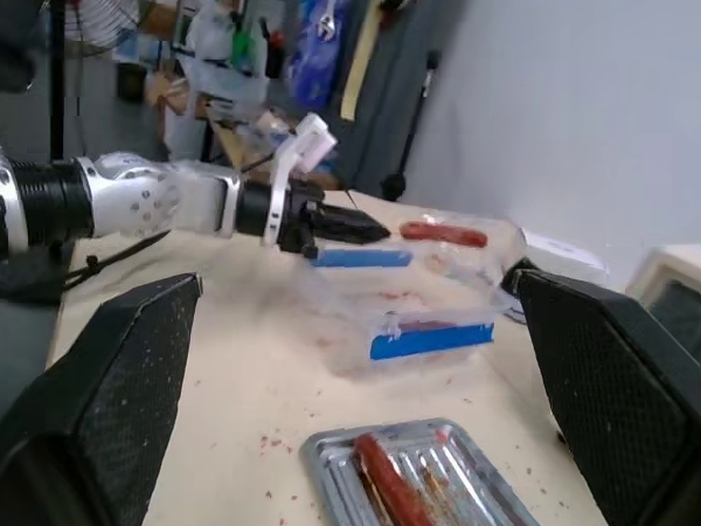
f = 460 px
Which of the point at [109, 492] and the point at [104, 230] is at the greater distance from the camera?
point at [104, 230]
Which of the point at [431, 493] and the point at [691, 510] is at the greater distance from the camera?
point at [431, 493]
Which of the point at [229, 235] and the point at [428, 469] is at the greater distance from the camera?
point at [229, 235]
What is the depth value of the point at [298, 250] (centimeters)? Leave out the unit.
41.6
